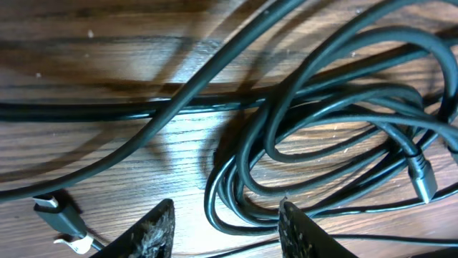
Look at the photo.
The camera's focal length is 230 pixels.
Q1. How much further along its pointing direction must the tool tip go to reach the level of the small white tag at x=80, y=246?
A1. 0.009 meters

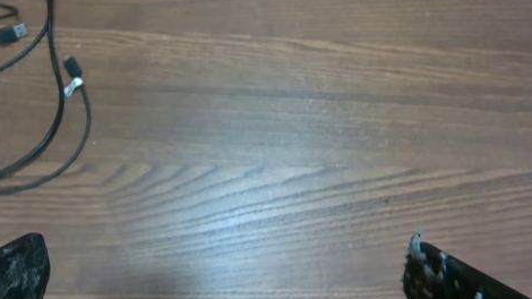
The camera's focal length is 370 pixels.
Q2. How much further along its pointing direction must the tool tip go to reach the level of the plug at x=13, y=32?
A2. 0.336 meters

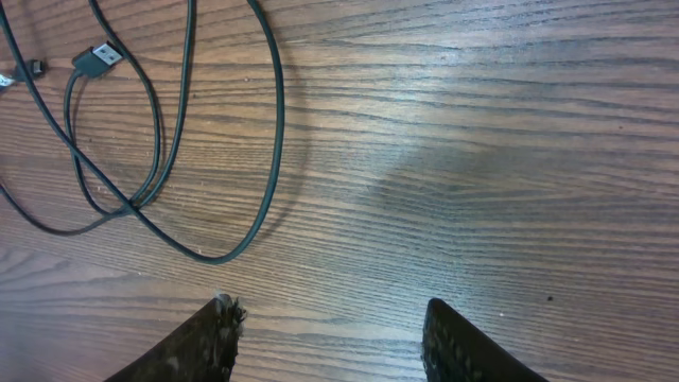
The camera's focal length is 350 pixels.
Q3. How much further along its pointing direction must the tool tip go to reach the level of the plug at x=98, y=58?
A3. 0.161 meters

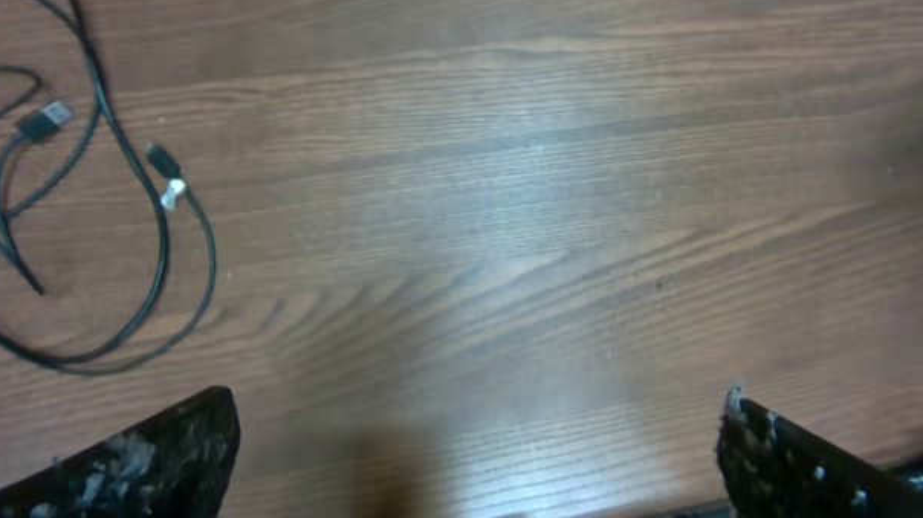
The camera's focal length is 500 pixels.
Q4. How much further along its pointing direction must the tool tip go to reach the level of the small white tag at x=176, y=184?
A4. 0.254 meters

